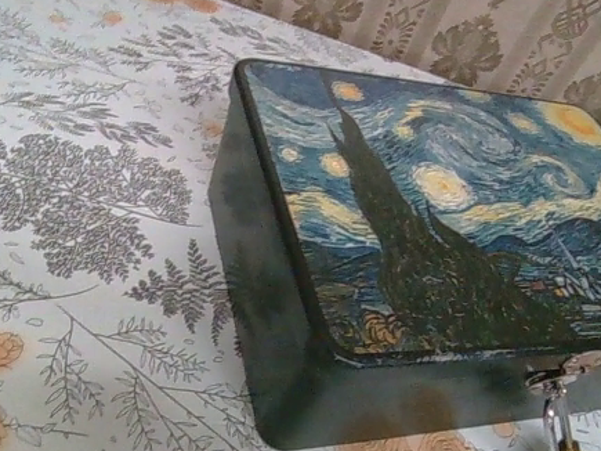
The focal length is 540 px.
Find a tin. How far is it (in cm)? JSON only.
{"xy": [446, 220], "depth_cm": 23.9}
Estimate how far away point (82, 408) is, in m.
0.231
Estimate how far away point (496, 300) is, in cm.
21.6
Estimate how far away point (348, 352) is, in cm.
18.1
